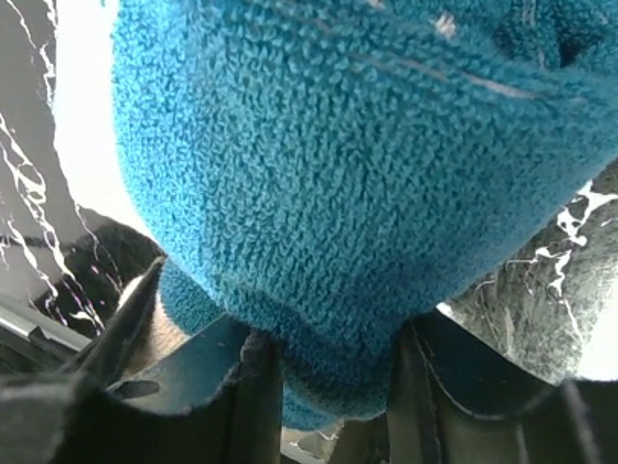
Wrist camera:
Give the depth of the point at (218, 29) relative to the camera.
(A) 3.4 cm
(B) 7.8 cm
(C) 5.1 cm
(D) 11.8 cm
B
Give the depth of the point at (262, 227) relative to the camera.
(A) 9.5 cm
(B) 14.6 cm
A
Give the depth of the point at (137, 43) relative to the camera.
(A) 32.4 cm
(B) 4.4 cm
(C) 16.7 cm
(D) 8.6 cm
D
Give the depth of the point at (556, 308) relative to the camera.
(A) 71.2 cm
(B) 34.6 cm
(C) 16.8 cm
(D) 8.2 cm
C
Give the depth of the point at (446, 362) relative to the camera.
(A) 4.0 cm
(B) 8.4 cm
B
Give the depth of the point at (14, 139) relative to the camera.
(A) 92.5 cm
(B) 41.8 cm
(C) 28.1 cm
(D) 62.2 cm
C
